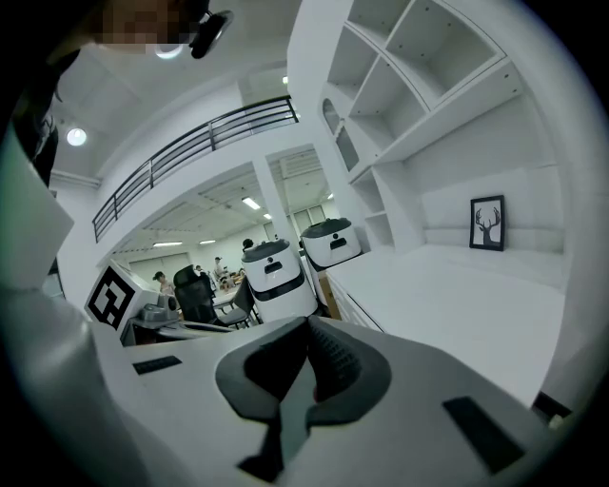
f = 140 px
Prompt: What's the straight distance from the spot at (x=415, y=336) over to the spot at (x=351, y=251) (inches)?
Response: 47.5 inches

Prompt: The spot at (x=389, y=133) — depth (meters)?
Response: 0.677 meters

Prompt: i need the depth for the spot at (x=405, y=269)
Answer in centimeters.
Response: 56.3 centimeters

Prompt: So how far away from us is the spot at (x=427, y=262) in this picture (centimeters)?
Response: 52.6 centimeters

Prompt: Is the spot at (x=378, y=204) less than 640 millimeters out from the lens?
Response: no

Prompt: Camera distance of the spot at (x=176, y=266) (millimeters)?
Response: 4689 millimeters

